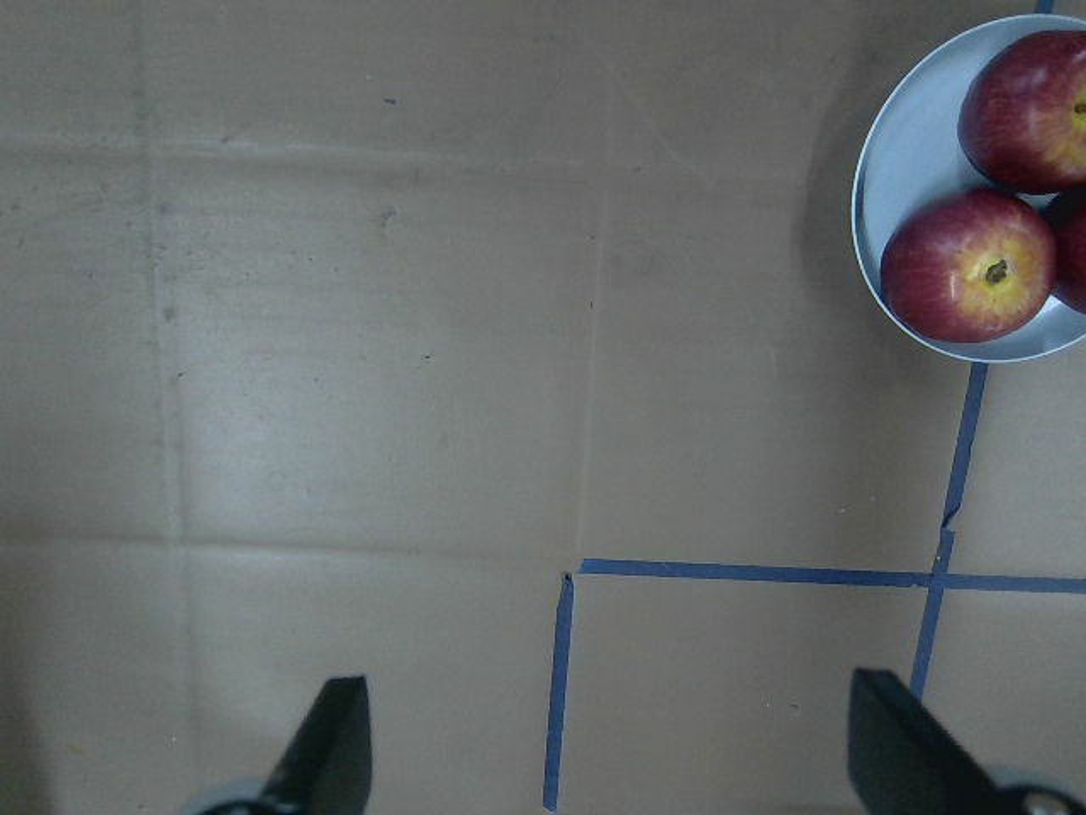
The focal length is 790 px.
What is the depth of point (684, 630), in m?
0.510
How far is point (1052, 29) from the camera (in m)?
0.404
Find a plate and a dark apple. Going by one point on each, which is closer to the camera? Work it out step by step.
Plate: pixel (913, 162), depth ≈ 43.0 cm
Dark apple: pixel (971, 262), depth ≈ 38.3 cm
Depths: 38.3 < 43.0
Answer: dark apple
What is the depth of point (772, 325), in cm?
46.0
